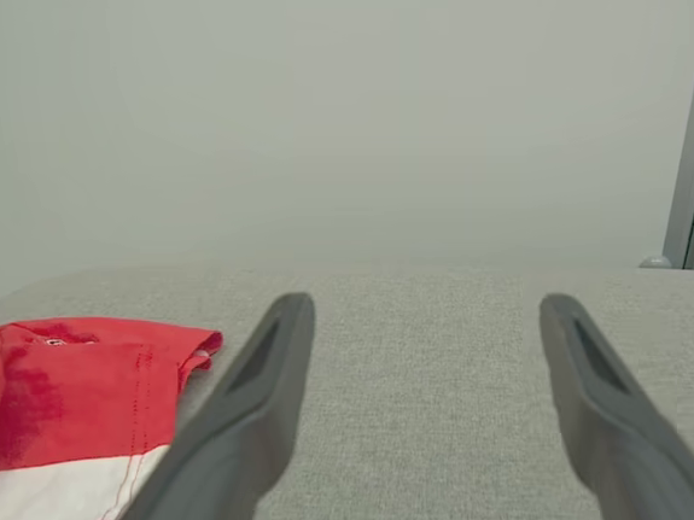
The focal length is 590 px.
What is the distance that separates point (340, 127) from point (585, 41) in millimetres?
292

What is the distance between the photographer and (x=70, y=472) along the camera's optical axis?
274 mm

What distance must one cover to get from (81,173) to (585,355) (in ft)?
2.71

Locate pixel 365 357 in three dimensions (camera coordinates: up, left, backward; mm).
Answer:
(-56, -11, -339)

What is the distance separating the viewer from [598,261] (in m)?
0.71

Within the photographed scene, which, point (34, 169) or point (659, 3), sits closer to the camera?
point (659, 3)

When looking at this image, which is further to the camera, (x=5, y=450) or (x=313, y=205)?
(x=313, y=205)

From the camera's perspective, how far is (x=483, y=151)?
685 millimetres

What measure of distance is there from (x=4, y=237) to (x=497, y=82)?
2.292ft

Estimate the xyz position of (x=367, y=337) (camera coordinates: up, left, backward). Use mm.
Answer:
(-47, -13, -359)

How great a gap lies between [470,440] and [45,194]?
2.449 ft

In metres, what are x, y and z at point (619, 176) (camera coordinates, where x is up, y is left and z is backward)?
(0.099, -0.323, -0.662)

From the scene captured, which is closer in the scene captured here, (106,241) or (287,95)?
(287,95)

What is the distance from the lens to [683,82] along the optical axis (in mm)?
602

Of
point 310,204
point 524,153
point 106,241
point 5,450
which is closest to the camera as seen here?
point 5,450

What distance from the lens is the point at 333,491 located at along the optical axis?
0.25 m

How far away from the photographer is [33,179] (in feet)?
2.73

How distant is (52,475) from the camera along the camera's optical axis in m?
0.27

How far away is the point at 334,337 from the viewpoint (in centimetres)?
36.3

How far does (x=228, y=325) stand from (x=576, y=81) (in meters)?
0.47

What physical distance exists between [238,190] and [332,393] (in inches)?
19.99

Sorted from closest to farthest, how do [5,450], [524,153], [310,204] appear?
[5,450] < [524,153] < [310,204]

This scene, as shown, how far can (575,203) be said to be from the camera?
688mm
